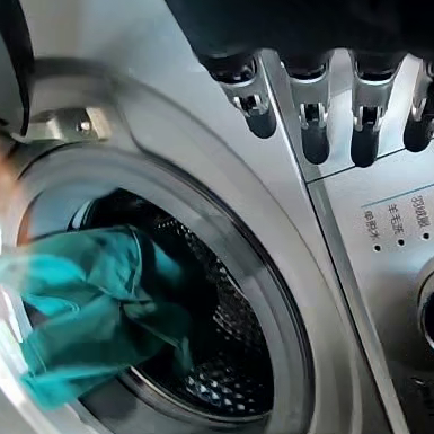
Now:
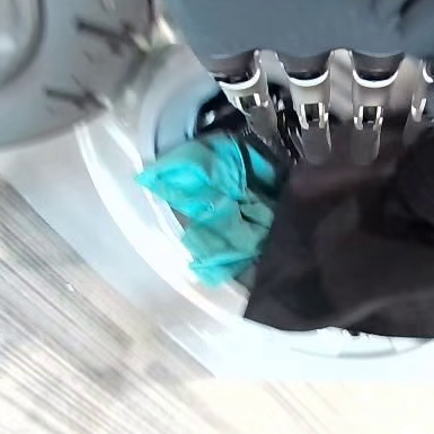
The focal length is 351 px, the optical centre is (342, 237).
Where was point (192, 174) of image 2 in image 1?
[63, 268]
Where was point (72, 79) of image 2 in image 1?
out of view
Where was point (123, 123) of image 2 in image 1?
out of view
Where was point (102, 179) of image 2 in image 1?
out of view
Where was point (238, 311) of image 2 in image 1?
out of view
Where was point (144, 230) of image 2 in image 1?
out of view
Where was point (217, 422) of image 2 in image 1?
out of view
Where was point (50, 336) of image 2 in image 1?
out of view
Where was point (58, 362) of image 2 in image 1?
out of view
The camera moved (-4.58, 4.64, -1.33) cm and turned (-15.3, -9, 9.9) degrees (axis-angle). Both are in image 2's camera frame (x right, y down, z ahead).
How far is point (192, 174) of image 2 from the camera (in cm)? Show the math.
Match in image 1: (63, 268)
Lens distortion: small
Without the rotation = (63, 268) rotated by (15.3, 9, -9.9) degrees = (145, 214)
Disparity in x = 145 - 192 = -47 px
Pixels from centre = 145 - 342 = -197 px
Depth = (focal length * move right - pixels from centre * move ahead) / disparity = (351 * (-4.58) - (-197) * (-1.33)) / (-47) = (-1607.58 - 262.01) / (-47) = -1869.59 / (-47) = 39.8 cm
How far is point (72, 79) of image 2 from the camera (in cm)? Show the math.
Match in image 1: out of view, so can't triangulate
Estimated depth ≈ 27.4 cm
